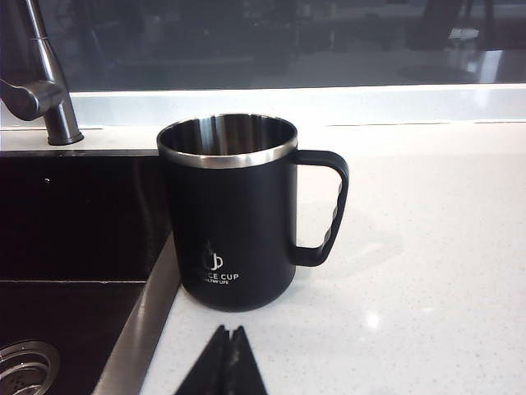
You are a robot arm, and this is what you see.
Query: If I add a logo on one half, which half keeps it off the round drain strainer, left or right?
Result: right
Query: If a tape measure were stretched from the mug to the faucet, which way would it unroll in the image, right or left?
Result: left
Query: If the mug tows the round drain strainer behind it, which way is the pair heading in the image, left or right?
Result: right
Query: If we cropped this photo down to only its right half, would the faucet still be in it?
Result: no
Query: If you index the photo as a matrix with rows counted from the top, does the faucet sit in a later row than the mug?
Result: no
